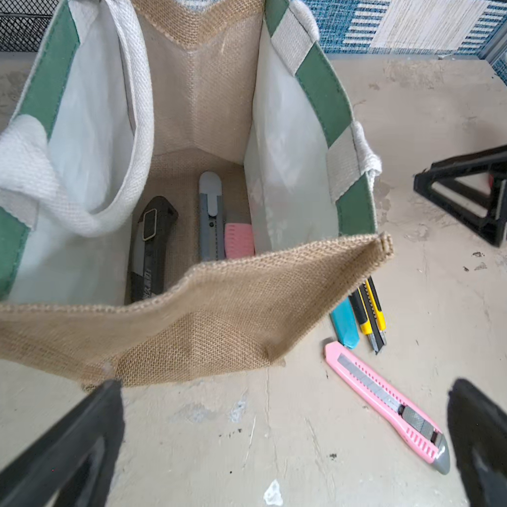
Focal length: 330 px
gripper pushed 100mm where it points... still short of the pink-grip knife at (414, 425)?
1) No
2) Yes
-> 2
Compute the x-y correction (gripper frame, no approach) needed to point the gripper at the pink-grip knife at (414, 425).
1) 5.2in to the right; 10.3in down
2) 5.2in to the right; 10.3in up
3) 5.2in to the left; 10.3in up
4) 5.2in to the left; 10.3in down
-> 1
